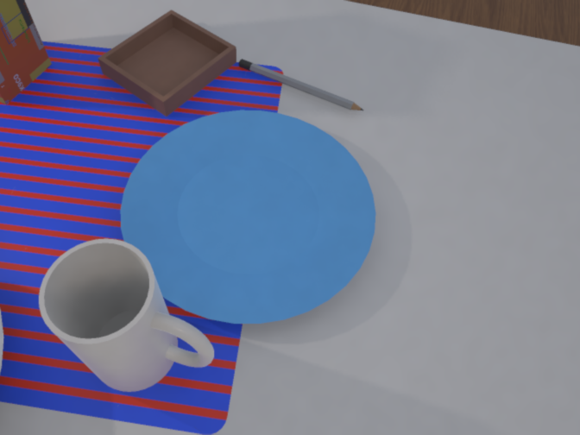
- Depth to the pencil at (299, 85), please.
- 53.1 cm
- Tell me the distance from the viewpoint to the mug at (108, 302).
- 36.0 cm
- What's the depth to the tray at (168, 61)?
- 54.5 cm
